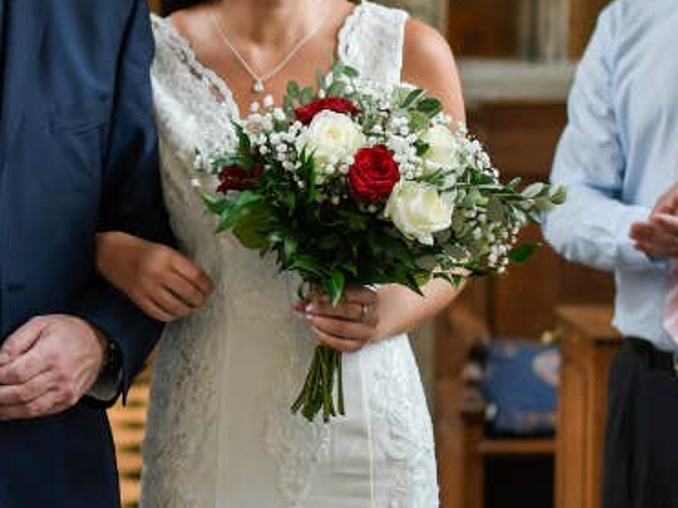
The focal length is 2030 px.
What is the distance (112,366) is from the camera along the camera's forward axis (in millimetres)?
2444

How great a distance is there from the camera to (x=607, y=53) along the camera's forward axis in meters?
3.66

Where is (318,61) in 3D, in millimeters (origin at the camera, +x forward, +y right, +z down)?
(2872, -28, -272)

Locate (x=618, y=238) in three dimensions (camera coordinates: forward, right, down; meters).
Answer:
(3.45, 0.46, -0.03)

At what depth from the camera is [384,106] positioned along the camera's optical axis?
265 centimetres

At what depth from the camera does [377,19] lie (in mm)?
2905

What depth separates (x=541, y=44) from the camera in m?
6.35

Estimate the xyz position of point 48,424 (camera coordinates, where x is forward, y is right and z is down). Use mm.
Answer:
(2409, -345, 204)

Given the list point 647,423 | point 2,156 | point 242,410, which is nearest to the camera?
point 2,156

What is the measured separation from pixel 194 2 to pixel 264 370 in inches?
22.6

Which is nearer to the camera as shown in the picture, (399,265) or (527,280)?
(399,265)

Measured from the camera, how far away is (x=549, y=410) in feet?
17.3

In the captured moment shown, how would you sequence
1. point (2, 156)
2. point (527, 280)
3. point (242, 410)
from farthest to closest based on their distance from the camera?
point (527, 280), point (242, 410), point (2, 156)

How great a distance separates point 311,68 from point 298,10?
91 millimetres

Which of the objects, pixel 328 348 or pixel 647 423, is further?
pixel 647 423

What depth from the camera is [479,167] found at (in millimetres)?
2665

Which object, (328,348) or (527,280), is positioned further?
(527,280)

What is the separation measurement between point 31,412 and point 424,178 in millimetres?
588

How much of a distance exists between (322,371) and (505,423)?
259 cm

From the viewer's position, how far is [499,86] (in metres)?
6.29

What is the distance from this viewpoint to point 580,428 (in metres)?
4.43

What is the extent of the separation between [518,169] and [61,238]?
12.1 ft

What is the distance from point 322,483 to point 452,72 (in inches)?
24.0
